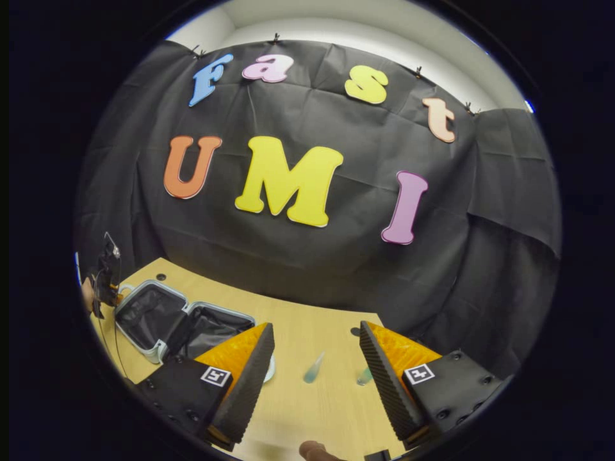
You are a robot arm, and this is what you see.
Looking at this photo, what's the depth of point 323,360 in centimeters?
The camera is 50cm from point 323,360.
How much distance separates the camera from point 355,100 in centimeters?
The camera is 66cm from point 355,100.
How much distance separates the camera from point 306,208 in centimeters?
74cm from the camera.
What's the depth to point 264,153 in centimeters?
Maybe 72cm.
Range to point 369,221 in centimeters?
I'd say 72cm.
